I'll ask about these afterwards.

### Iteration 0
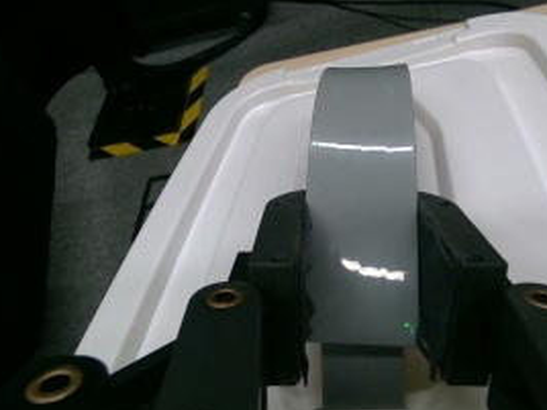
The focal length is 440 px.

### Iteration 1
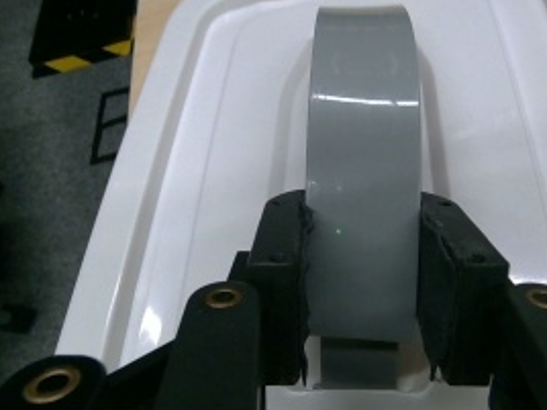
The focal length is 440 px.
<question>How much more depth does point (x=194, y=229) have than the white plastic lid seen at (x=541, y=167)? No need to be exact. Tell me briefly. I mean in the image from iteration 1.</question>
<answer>Looks like 31 mm.</answer>
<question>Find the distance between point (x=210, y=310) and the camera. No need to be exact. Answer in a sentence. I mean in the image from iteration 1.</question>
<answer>I'd estimate 69 mm.</answer>
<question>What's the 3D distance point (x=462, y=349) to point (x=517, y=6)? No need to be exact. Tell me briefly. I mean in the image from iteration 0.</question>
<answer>Looks like 1479 mm.</answer>
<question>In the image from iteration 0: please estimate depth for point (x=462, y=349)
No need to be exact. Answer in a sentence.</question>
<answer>I'd estimate 76 mm.</answer>
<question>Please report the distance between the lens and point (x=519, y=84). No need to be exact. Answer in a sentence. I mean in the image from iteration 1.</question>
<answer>It's 150 mm away.</answer>
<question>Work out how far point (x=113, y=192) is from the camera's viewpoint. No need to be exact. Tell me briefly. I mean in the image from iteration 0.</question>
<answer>Approximately 1274 mm.</answer>
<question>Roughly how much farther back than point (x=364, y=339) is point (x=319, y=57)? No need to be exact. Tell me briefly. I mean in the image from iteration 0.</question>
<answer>Around 256 mm, I think.</answer>
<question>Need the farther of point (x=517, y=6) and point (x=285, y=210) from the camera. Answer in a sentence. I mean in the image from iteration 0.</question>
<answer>Point (x=517, y=6) is further away.</answer>
